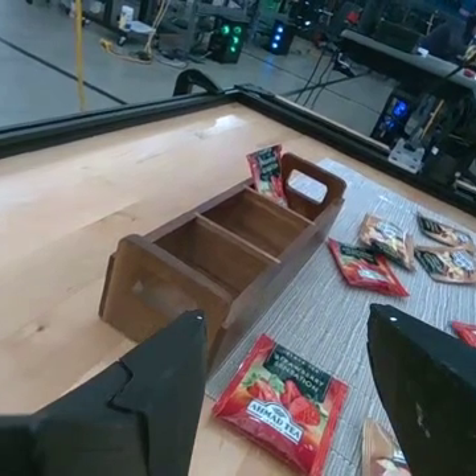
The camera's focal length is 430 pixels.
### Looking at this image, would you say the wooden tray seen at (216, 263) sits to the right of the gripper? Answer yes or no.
No.

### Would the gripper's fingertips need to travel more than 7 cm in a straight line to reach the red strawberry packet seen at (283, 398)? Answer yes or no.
Yes.

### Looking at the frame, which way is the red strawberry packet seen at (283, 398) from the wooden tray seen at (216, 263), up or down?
down

